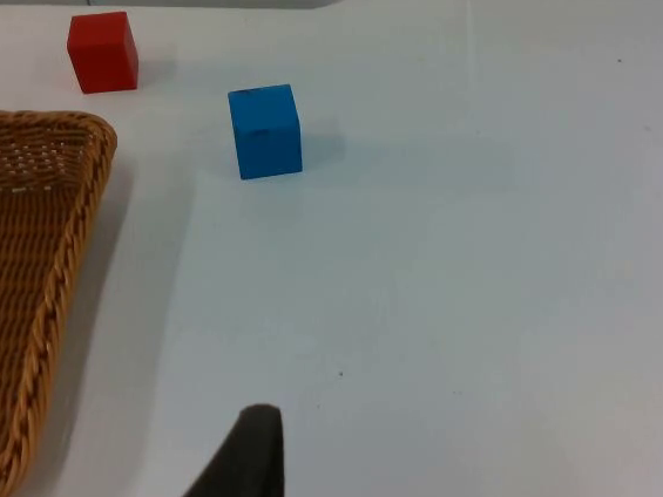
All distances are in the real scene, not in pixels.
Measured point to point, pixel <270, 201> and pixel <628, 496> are 0.311 meters apart.
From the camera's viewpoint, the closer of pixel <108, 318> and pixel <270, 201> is pixel <108, 318>.
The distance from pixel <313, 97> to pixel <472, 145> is 0.147 meters.
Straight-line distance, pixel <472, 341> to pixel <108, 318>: 0.241 meters.
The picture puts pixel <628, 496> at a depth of 0.395 meters.
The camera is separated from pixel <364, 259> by 0.509 meters.
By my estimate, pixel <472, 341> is 0.462 meters from the camera.
